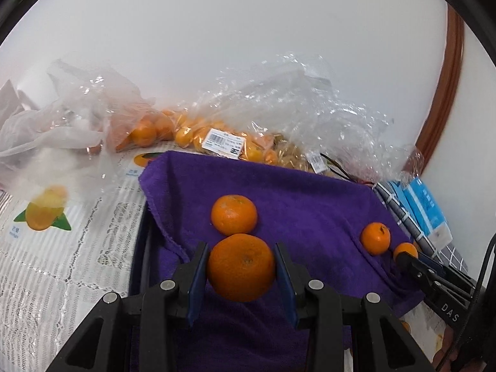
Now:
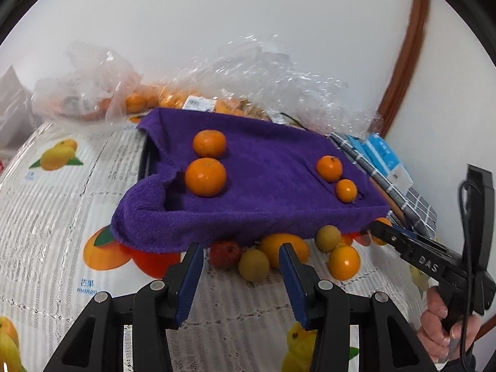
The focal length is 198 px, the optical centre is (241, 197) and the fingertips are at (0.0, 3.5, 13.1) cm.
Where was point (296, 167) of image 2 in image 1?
[339, 239]
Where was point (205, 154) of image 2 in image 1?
[229, 233]
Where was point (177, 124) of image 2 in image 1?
[193, 176]
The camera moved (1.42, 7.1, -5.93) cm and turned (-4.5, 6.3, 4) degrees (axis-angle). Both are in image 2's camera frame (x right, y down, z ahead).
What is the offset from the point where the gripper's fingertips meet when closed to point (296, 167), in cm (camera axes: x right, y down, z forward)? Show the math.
In image 1: (339, 239)
Lens distortion: too large to triangulate
Depth: about 29.3 cm
Right of the camera: about 8.5 cm
Down from the camera: about -4.5 cm
From the fingertips = (right, down, depth) - fingertips = (8.5, -4.5, 29.3) - (0.0, 3.5, 13.1) = (8.5, -8.0, 16.2) cm
Between the fingers? no
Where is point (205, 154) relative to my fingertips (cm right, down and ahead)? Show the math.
In image 1: (229, 233)
Lens distortion: small
Without the rotation = (229, 233) rotated by (4.5, -6.3, -4) degrees = (209, 219)
Disparity in y = 219 - 154 = 65 px
Pixels from centre = 219 - 197 = 22 px
Depth = (focal length * move down - pixels from centre * move ahead) / disparity = (198 * 7.1 - 22 * (-5.93)) / 65 = (1405.8 - (-130.46)) / 65 = 1536.26 / 65 = 23.6 cm
Right of the camera: about -4.4 cm
Down from the camera: about -5.3 cm
From the fingertips = (right, down, depth) - fingertips = (-4.4, -5.3, 23.6) - (0.0, 3.5, 13.1) = (-4.4, -8.8, 10.5) cm
Between the fingers? no
